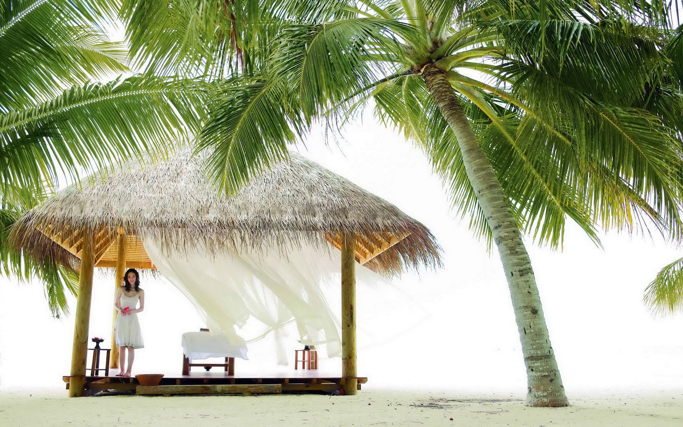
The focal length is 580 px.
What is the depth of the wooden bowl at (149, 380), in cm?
524.2
